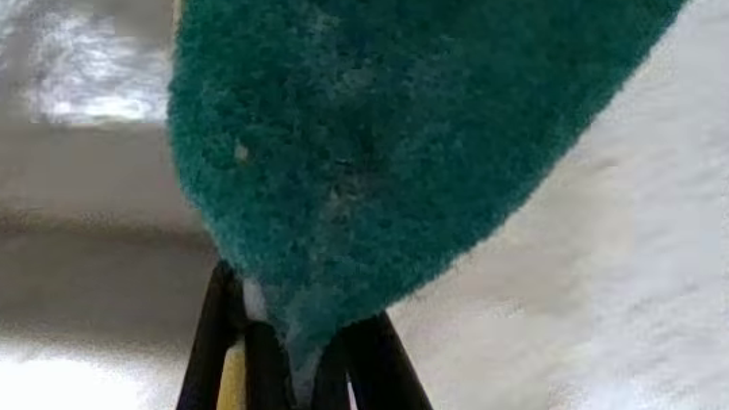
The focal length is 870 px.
Operator: Using depth, how far is the sponge near (390,76) from the spot at pixel (421,64)?
Robot: 0.4 centimeters.
Operator: What's the distance to the sponge near (390,76) from the camera position?
(A) 10.2 centimeters (B) 20.3 centimeters
Robot: A
Operator: What's the depth of the spot at pixel (538,115) in this frame?
(A) 5.8 centimeters (B) 10.1 centimeters
Robot: B
Operator: How far off is the spot at pixel (226,100) from whoever took this picture?
(A) 9.8 centimeters (B) 13.9 centimeters
Robot: A
Operator: Distance, the spot at pixel (226,100) to the spot at pixel (353,171)?
Robot: 1.6 centimeters.
Operator: How far away from the viewer does the spot at pixel (451,98) sit?
(A) 5.0 centimeters (B) 10.2 centimeters (C) 20.6 centimeters (D) 2.5 centimeters
Robot: B
